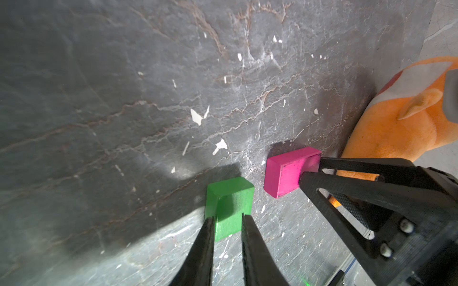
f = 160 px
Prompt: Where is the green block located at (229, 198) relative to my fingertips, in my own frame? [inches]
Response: Right by 0.0 inches, up by 0.6 inches, forward by 0.3 inches

